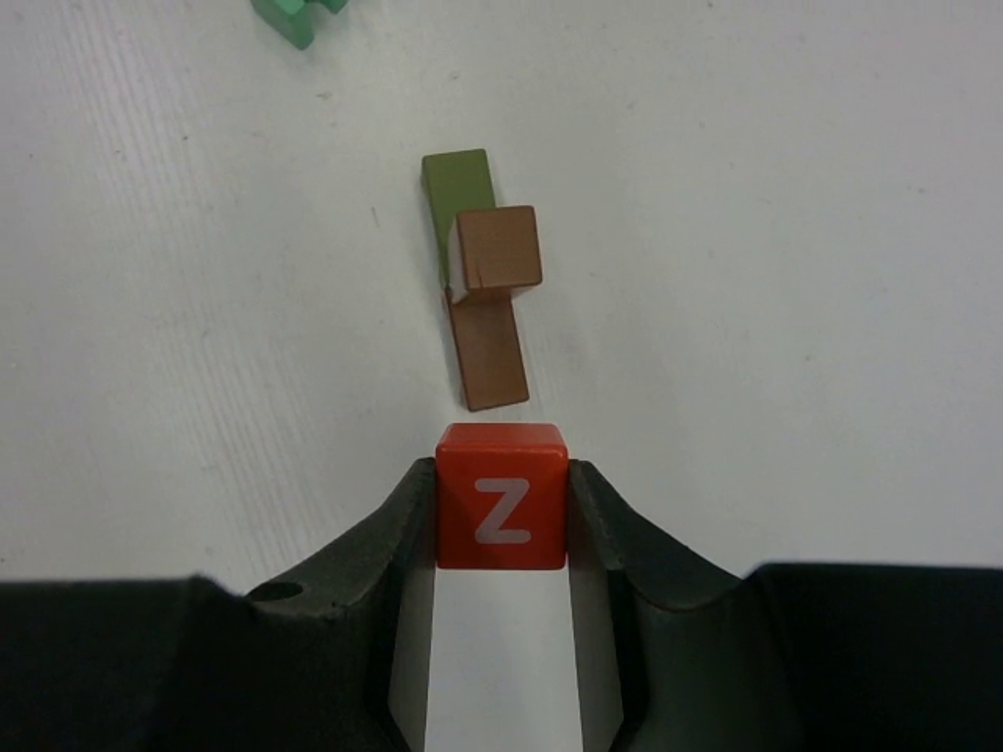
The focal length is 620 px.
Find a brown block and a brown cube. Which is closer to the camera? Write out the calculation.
Brown block: pixel (489, 353), depth ≈ 28.4 cm
Brown cube: pixel (492, 242), depth ≈ 22.4 cm
Compare the depths: 22.4 < 28.4
Answer: brown cube
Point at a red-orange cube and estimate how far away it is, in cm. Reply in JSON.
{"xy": [499, 470], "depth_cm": 13.4}
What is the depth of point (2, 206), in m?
0.27
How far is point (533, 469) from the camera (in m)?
0.13
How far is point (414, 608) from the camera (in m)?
0.10
